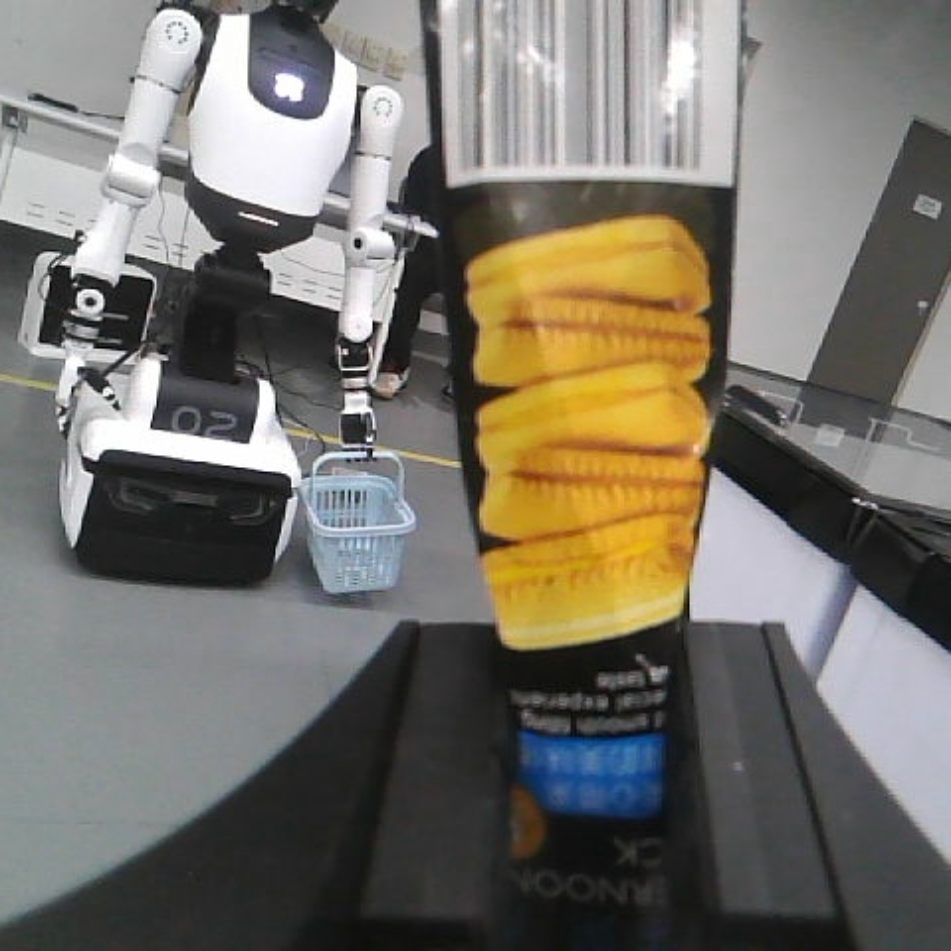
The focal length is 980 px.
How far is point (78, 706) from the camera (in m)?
1.629
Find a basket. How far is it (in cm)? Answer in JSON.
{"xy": [361, 516], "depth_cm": 234.2}
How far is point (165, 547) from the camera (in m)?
2.029
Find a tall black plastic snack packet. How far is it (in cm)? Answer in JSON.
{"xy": [585, 113], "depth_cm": 8.0}
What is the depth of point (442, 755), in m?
0.087
